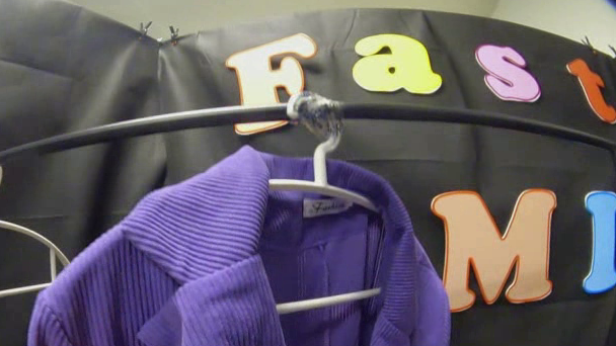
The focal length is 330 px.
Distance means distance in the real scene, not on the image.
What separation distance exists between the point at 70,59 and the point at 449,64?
94.5 cm

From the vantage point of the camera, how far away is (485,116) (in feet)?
0.926

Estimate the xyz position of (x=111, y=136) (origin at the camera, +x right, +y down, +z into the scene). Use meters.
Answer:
(-0.167, -0.046, 0.248)

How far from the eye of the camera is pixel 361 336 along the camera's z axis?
0.260 m

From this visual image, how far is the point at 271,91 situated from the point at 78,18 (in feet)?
1.965

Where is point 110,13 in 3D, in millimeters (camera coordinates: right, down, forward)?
(-560, -638, 792)

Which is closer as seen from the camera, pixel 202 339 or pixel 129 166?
pixel 202 339

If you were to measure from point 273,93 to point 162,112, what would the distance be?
35.1 centimetres

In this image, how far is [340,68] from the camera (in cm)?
83.3

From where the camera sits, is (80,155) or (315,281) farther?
(80,155)

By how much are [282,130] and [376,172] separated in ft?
0.847

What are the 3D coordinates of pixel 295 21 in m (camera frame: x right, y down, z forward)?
(-0.007, -0.553, 0.936)

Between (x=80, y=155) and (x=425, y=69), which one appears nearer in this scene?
(x=80, y=155)

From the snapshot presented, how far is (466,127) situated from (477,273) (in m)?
0.371

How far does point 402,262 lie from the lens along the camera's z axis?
0.250m

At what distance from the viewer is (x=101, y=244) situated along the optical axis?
0.125 m

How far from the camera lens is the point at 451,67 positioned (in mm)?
768

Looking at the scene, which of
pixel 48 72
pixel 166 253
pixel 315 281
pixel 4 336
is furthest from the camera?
pixel 48 72

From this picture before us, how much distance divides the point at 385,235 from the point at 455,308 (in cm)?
50.5

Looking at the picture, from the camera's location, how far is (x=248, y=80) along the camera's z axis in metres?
0.870

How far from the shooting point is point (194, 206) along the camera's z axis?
6.22 inches

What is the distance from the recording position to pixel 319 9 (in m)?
0.968

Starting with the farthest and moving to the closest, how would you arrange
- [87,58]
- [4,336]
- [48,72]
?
[87,58] → [48,72] → [4,336]
